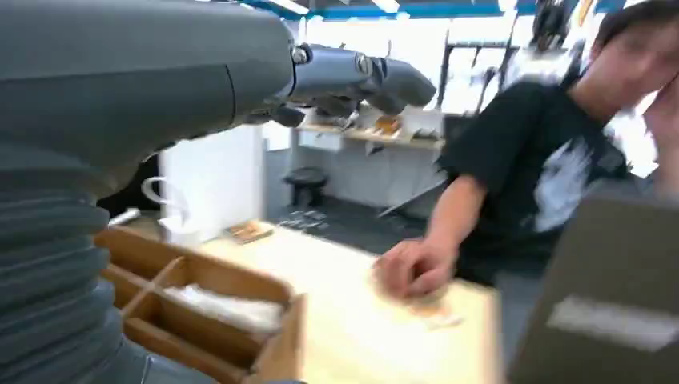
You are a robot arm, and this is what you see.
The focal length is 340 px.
- In this image, which is closer: the point at (393, 261) or the point at (476, 241)?
- The point at (393, 261)
- Need to know how much deeper the point at (354, 296) is than the point at (598, 245).
- 256 millimetres
- i need the depth for the point at (221, 267)
- 232 millimetres
- What depth would a depth sensor at the camera report for the point at (173, 172)?
- 484 millimetres
- Not the pixel distance, the real one: how far is the point at (598, 245) from the point at (354, 296)?
- 306 millimetres
- Find the depth of the point at (357, 355).
- 342 millimetres
- Judging from the image, how far is the point at (476, 241) from the point at (173, 172)?
- 582 millimetres
